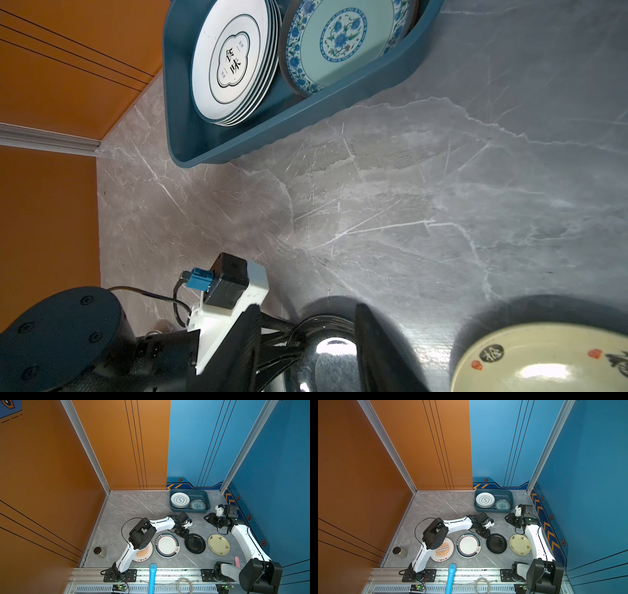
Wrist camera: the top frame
**How far does the cream plate near (544,359) sit to either side of the jaws, in millimetres? Roughly is fine. Tell me briefly.**
About 167 millimetres to the right, I think.

**State the distance between the gripper fingertips and the plastic bin near (271,129). (Unit: millimetres) Roughly is fine. Tell me briefly.**
roughly 169 millimetres

**Please tell me how far I should go up or down in the gripper's frame to center on the cream plate near (544,359). (Unit: millimetres) Roughly is fine. Answer in a sentence.**
Offset is 81 millimetres down.

